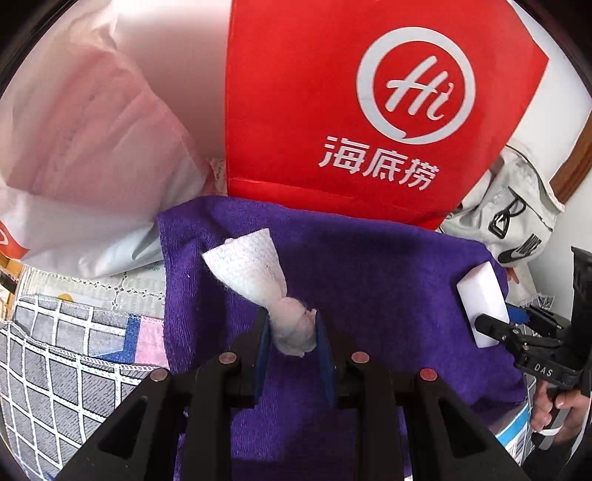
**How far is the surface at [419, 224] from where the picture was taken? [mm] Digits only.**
204

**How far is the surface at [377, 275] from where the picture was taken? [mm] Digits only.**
198

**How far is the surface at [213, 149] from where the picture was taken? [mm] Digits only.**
189

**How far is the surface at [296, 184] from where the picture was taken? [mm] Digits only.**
167

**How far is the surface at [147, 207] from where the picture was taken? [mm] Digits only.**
122

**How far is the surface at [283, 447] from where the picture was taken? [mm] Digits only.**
115

